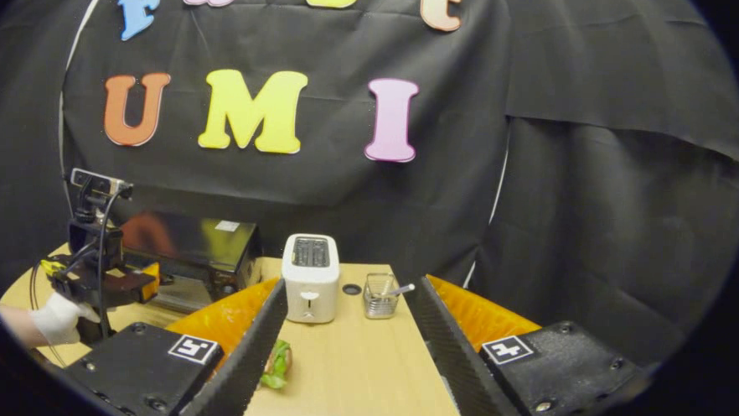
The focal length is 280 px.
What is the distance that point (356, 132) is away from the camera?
80.6 centimetres

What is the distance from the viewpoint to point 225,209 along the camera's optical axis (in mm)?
811

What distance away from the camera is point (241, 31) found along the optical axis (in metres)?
0.630

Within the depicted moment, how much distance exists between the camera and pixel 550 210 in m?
0.673

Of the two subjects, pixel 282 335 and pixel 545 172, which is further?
pixel 545 172

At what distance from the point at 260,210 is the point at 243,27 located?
71.3 centimetres

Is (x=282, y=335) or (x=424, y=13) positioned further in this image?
(x=424, y=13)

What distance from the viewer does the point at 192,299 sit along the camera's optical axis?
461mm

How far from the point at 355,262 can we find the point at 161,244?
64.6 centimetres

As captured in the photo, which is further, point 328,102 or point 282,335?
point 328,102

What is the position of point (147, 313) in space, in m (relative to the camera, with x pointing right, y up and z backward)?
(-0.494, -0.300, -0.414)

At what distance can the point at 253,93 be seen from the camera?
2.374ft

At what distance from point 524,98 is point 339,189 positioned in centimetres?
73.0

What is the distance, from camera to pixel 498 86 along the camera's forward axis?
2.667 ft

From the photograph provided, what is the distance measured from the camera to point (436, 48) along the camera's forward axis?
2.465 feet

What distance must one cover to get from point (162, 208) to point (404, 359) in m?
0.932

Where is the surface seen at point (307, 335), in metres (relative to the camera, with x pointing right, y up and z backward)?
(-0.125, -0.317, -0.512)
